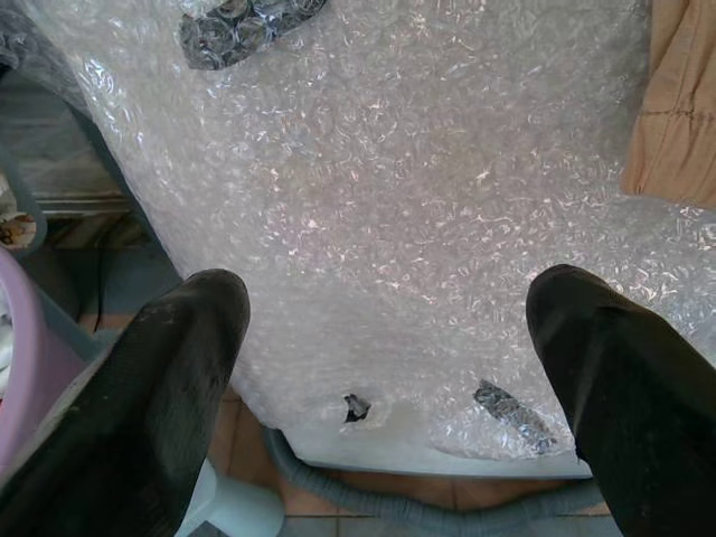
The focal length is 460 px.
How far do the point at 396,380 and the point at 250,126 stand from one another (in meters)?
0.170

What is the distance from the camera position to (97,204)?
104.3 centimetres

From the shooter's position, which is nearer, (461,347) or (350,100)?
(350,100)

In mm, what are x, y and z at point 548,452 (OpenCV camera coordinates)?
(107, 106, 262)

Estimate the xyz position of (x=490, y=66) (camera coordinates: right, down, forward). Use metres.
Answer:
(0.041, -0.065, 0.146)

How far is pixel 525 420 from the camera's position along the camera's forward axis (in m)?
0.266

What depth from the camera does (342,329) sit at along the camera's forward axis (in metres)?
0.242

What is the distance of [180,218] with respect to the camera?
20.9cm

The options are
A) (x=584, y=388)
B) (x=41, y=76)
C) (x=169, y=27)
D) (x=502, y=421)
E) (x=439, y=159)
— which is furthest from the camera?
(x=502, y=421)

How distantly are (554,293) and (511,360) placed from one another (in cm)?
16.3

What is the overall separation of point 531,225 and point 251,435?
0.737 metres

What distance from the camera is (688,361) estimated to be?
0.205 ft

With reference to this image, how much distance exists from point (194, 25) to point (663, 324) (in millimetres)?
152

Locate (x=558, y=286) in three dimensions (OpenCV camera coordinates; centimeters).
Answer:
(3.9, 0.4, 9.2)

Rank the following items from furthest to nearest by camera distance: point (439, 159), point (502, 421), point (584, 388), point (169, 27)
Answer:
point (502, 421)
point (439, 159)
point (169, 27)
point (584, 388)

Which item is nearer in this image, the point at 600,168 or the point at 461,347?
the point at 600,168

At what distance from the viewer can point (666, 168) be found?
0.146m

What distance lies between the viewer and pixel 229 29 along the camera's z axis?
0.144 m

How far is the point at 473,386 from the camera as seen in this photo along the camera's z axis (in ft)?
0.868

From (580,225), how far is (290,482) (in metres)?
0.715

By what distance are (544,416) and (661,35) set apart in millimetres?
202

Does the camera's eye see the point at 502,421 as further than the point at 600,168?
Yes

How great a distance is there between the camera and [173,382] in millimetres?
65
